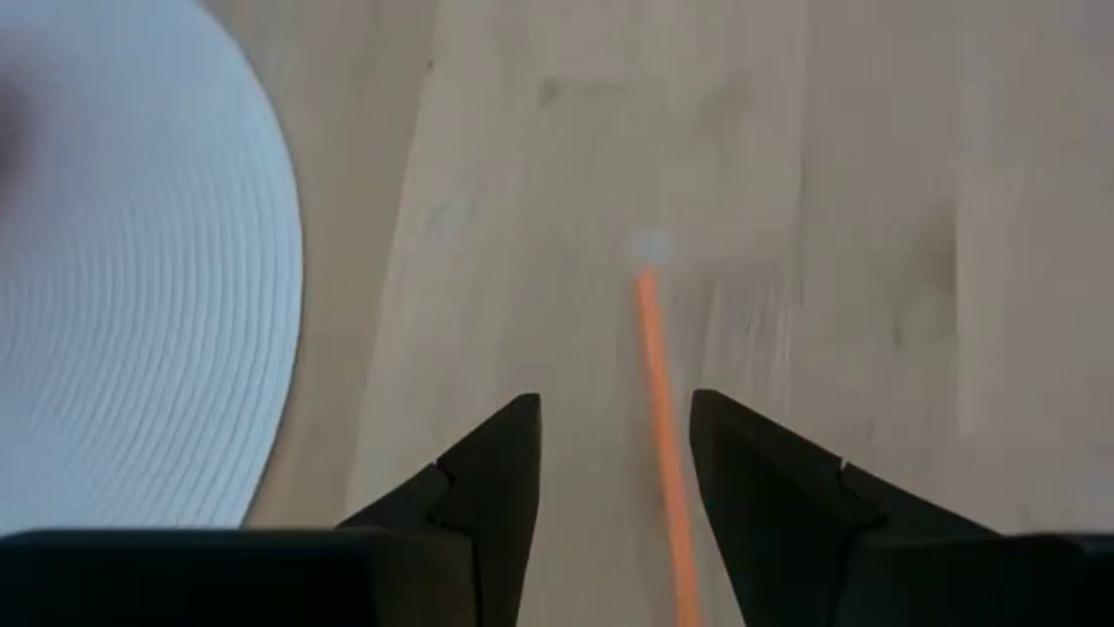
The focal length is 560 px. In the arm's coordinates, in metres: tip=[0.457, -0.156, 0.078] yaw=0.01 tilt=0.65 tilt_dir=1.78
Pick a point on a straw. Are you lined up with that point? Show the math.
Straw: pixel (658, 410)
Going straight down, the gripper lands at: (625, 435)
Error right in the picture ~ 0.011 m
Error up in the picture ~ 0.008 m
Picture right, in the arm's axes = (cos(yaw), sin(yaw)) = (cos(0.01), sin(0.01)) = (1.000, 0.010)
Picture up, in the arm's axes = (-sin(yaw), cos(yaw)) = (-0.010, 1.000)
Move = error right * picture right + error up * picture up = 0.011 * (1.000, 0.010) + 0.008 * (-0.010, 1.000) = (0.011, 0.008) m
Goal = tip + move = (0.457, -0.156) + (0.011, 0.008) = (0.468, -0.148) m
Distance to move = sqrt(0.011**2 + 0.008**2) = 0.014 m
Lined up (within 0.02 m)? 0.014 < 0.02, so yes
